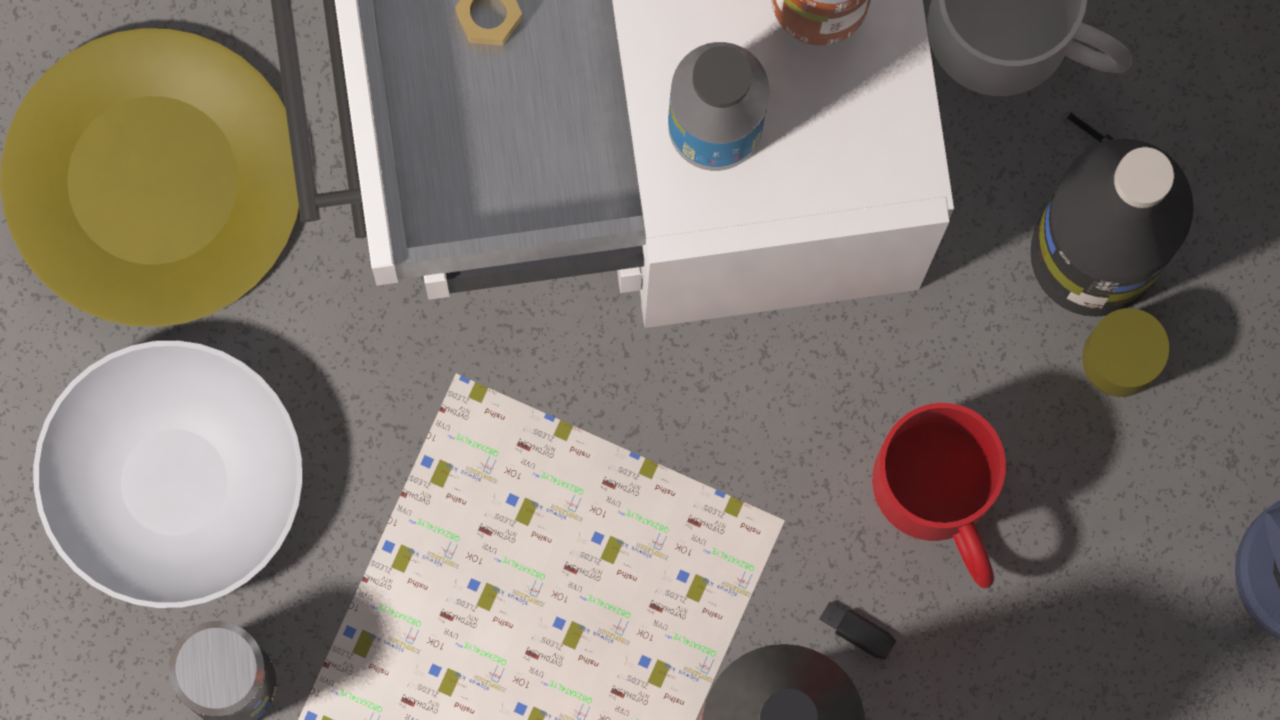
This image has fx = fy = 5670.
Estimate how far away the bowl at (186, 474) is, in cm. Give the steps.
Real size ≈ 15.3 cm
Edge pixels: (34, 474), (301, 474)
Size in pixels = 301 − 34 = 267 px
Distance = focal length × real size / size in pixels = 5670 × 15.3 / 267 = 324.9 cm
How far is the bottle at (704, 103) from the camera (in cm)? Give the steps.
Real size ≈ 5.0 cm
Edge pixels: (670, 98), (765, 114)
Size in pixels = √((765 − 670)² + (114 − 98)²) = 96 px
Distance = focal length × real size / size in pixels = 5670 × 5.0 / 96 = 295.3 cm
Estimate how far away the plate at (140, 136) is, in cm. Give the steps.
Real size ≈ 17.5 cm
Edge pixels: (126, 31), (167, 325)
Size in pixels = √((167 − 126)² + (325 − 31)²) = 297 px
Distance = focal length × real size / size in pixels = 5670 × 17.5 / 297 = 334.1 cm
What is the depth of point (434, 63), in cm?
313.3
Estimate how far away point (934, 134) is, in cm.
304.4
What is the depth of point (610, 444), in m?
3.304
